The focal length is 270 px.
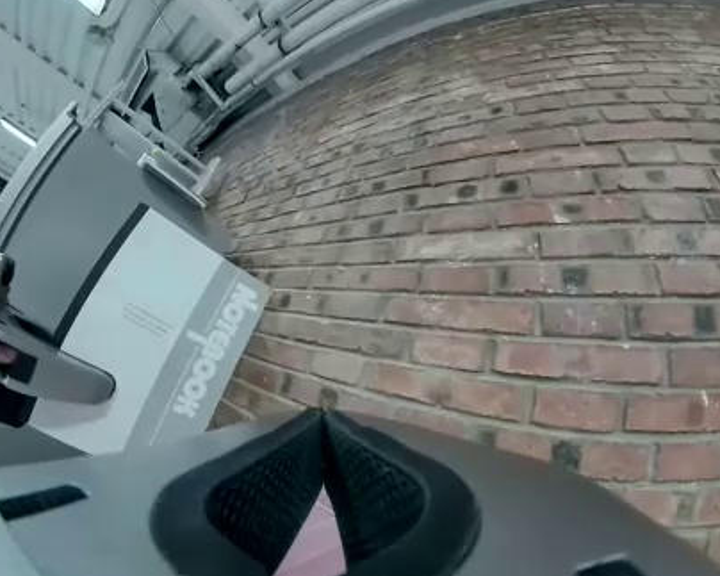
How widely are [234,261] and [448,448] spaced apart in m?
0.84

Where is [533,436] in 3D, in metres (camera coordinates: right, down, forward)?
(0.222, 0.185, 0.292)

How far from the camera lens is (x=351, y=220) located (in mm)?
602

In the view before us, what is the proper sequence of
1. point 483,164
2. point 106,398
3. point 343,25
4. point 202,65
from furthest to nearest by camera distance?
1. point 202,65
2. point 343,25
3. point 483,164
4. point 106,398

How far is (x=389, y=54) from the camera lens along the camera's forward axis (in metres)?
0.91

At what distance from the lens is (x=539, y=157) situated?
1.414 ft

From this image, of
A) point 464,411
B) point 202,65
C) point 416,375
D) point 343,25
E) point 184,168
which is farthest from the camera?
point 202,65

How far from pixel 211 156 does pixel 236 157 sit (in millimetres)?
582

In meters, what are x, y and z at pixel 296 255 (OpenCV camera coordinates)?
(-0.155, -0.079, 0.643)

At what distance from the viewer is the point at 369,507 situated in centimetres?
7.8

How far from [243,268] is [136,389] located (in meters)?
0.64

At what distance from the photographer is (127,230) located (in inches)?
6.20

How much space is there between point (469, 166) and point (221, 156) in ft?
5.06

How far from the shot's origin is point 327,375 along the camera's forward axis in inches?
18.51

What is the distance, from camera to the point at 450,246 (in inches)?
17.99

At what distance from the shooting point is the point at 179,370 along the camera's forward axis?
177 millimetres

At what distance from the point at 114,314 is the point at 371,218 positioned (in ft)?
1.65

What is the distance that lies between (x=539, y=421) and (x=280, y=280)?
0.57 metres

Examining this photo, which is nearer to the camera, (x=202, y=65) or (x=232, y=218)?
(x=232, y=218)

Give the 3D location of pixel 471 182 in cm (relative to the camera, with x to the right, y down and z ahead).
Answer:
(21.7, -19.9, 48.5)

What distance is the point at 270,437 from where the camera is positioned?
0.268 feet

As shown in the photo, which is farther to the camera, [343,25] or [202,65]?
[202,65]

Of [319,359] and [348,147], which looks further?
[348,147]
